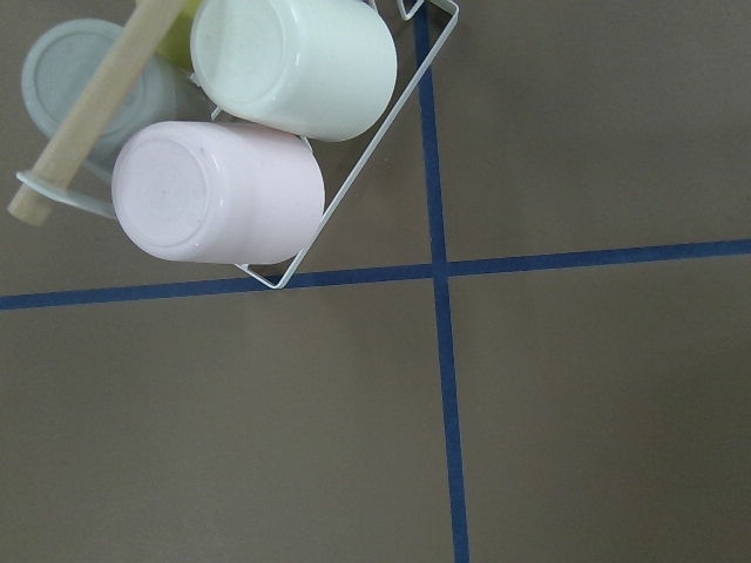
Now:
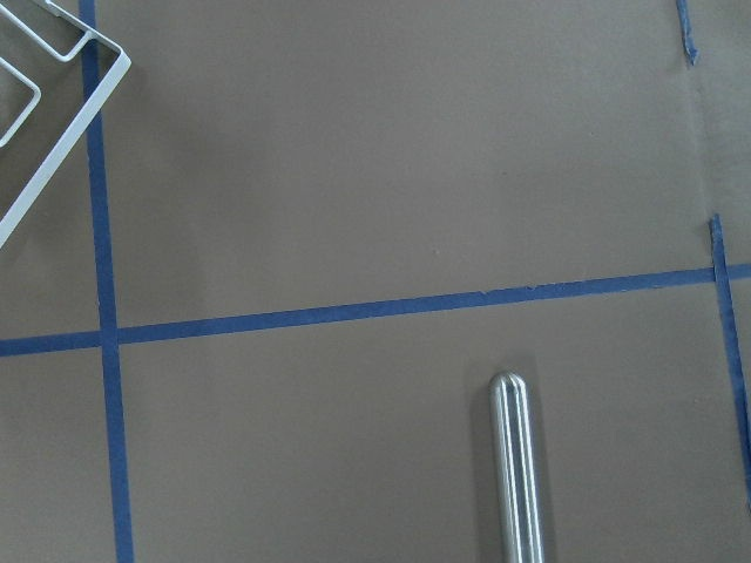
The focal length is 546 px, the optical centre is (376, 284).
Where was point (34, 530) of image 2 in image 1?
[377, 433]
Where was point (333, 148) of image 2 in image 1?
[648, 94]
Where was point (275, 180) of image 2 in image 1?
[590, 126]
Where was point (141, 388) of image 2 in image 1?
[468, 316]
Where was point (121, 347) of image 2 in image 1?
[450, 279]
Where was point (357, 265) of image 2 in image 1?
[670, 208]
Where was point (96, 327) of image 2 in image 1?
[429, 261]
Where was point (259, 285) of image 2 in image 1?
[575, 226]
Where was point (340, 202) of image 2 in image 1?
[654, 147]
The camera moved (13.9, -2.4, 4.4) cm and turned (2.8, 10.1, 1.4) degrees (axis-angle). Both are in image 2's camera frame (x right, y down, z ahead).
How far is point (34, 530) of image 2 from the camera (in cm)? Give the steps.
Match in image 1: (377, 433)
Lens distortion: small
Without the rotation = (377, 433) rotated by (-2.8, -10.1, -1.4) degrees = (283, 466)
Disparity in x = 283 - 34 = 249 px
Pixels from centre = 283 - 376 = -93 px
Depth = (focal length * move right - pixels from centre * move ahead) / disparity = (546 * 13.9 - (-93) * 4.4) / 249 = (7589.4 - (-409.2)) / 249 = 7998.6 / 249 = 32.1 cm
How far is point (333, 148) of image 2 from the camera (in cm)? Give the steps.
Match in image 1: (648, 94)
Lens distortion: small
Without the rotation = (648, 94) rotated by (-2.8, -10.1, -1.4) degrees = (530, 130)
Disparity in x = 530 - 333 = 197 px
Pixels from centre = 530 - 376 = 154 px
Depth = (focal length * move right - pixels from centre * move ahead) / disparity = (546 * 13.9 - 154 * 4.4) / 197 = (7589.4 - 677.6) / 197 = 6911.8 / 197 = 35.1 cm
